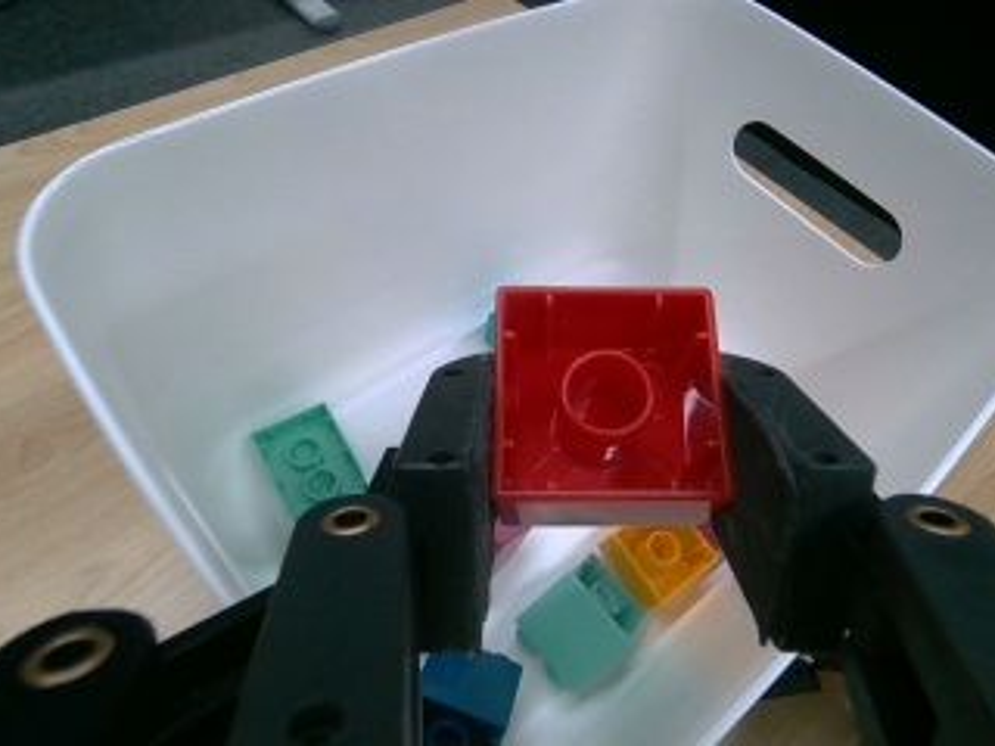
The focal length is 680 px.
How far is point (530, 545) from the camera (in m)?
0.271
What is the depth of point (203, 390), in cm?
22.2
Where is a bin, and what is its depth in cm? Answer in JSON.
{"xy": [262, 234], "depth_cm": 20.7}
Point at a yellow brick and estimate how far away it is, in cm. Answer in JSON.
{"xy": [663, 557], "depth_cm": 25.3}
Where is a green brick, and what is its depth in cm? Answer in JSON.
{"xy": [306, 455], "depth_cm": 25.0}
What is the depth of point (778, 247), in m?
0.295
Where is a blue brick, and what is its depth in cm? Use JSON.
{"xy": [477, 691], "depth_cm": 21.1}
